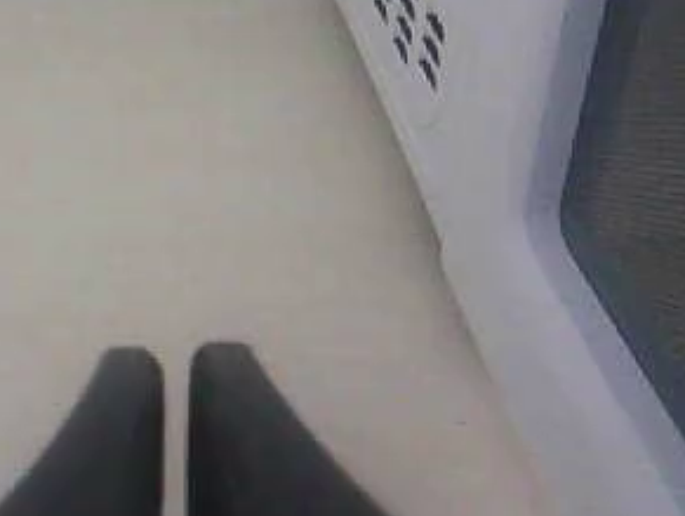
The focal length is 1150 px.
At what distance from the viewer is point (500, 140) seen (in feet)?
1.245

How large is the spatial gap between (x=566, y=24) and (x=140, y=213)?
20.8 cm

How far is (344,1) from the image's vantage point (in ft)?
1.940

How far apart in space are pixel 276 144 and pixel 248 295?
0.112m

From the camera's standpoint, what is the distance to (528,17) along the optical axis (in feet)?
1.157

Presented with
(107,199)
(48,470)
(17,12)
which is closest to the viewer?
(48,470)

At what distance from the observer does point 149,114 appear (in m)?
0.538

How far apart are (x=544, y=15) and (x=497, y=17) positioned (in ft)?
0.113

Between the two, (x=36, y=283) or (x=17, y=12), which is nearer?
(x=36, y=283)

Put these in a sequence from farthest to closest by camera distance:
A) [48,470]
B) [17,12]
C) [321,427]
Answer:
[17,12], [321,427], [48,470]

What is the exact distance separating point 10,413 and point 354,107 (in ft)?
0.822

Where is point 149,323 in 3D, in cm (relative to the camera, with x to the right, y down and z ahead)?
(-7.0, 2.4, 41.7)

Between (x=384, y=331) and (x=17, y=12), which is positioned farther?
(x=17, y=12)

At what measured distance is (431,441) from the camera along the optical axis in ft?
1.265

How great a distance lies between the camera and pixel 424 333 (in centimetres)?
42.8

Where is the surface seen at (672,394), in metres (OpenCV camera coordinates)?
(0.078, 0.032, 0.298)

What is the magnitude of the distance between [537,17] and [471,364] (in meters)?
0.128

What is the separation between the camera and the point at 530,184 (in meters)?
0.364

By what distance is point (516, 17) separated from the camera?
1.182ft

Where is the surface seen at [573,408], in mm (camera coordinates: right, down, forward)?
(62, 40, 334)

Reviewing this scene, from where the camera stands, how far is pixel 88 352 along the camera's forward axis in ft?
1.317

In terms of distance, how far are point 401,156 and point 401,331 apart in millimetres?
121

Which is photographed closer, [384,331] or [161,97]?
[384,331]
